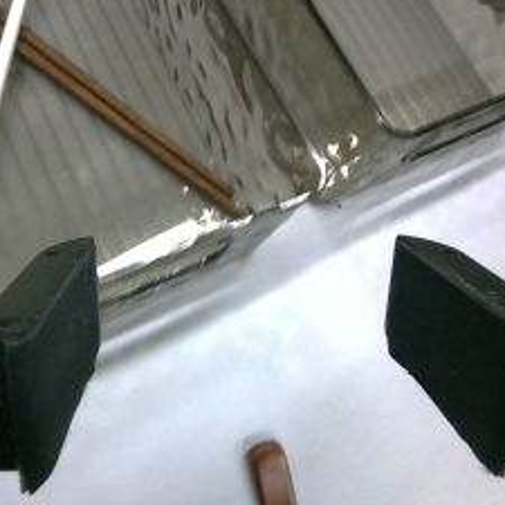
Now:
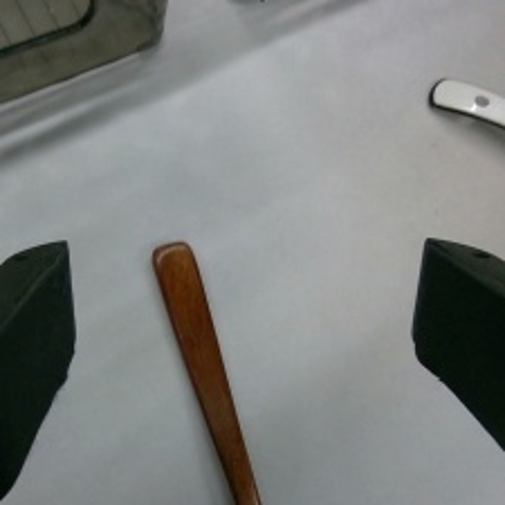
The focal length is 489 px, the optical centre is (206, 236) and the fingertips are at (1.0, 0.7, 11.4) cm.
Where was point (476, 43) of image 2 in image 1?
out of view
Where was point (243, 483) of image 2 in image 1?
out of view
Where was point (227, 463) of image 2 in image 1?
out of view
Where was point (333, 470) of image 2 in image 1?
out of view
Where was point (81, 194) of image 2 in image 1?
[186, 390]
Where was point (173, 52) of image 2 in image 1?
[265, 255]
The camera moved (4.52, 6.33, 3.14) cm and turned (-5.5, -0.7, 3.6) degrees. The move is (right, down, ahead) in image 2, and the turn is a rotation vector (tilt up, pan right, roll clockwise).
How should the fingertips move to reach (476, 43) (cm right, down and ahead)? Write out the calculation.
In image 1: out of view, so can't triangulate
Depth ~ 23.5 cm
Right of the camera ~ 13.2 cm
Down from the camera ~ -9.4 cm
Offset = (right, down, depth) - fingertips = (13.2, -9.4, 23.5) - (1.0, 0.7, 11.4) = (12.2, -10.1, 12.1) cm
Would closing now pinch that exact spot? no
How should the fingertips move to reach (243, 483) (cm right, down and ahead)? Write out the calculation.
In image 1: out of view, so can't triangulate
Depth ~ 17.2 cm
Right of the camera = (x - centre x) * depth / focal length = (243 - 206) * 17.2 / 489 = 1.3 cm
Down from the camera = (y - centre y) * depth / focal length = (483 - 236) * 17.2 / 489 = 8.7 cm
Offset = (right, down, depth) - fingertips = (1.3, 8.7, 17.2) - (1.0, 0.7, 11.4) = (0.3, 8.0, 5.8) cm
Would closing now pinch that exact spot? no
